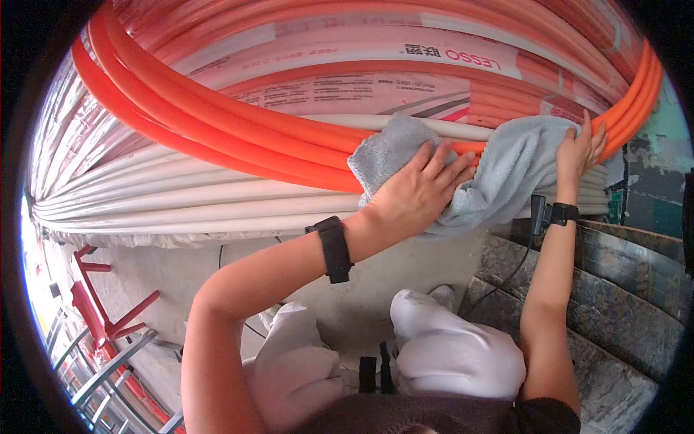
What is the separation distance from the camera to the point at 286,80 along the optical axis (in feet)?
0.815

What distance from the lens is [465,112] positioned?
0.287 meters

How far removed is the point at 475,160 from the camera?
0.274 metres

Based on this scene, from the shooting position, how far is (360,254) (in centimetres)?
23.6

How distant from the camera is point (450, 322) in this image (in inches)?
10.37

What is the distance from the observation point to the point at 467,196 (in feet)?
0.801

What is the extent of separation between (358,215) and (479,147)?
20.6cm

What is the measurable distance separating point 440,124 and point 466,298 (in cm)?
45.5

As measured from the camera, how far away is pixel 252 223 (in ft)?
1.095

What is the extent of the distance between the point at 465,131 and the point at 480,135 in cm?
2.6

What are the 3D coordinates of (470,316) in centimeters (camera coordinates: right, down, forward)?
(28.8, 24.5, 50.7)

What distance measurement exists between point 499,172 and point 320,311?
48.4 cm

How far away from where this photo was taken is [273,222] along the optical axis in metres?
0.339

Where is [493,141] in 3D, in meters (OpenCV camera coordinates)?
(0.197, -0.125, 0.277)

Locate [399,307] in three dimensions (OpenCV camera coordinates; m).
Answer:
(0.078, 0.171, 0.435)

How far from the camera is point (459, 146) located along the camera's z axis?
0.272 meters
